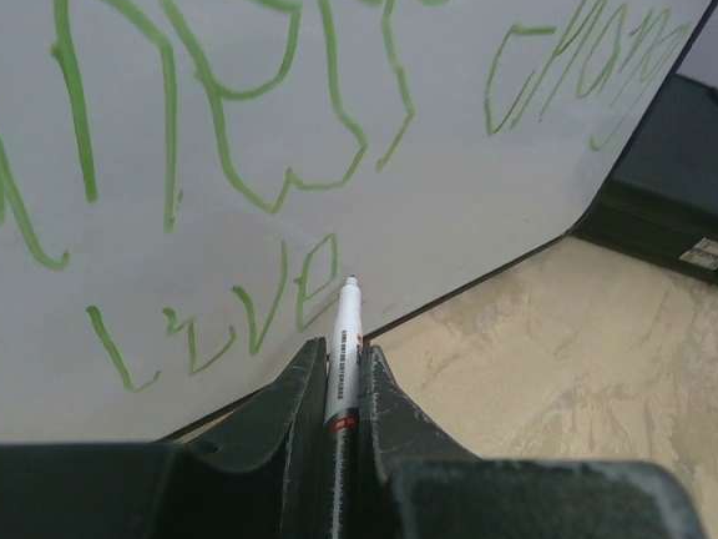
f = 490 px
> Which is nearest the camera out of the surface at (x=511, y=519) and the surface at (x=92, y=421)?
surface at (x=511, y=519)
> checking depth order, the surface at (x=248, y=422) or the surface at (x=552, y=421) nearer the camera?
surface at (x=248, y=422)
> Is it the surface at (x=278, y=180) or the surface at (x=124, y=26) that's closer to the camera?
surface at (x=124, y=26)
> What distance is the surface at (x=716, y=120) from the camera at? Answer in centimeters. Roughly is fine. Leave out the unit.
41
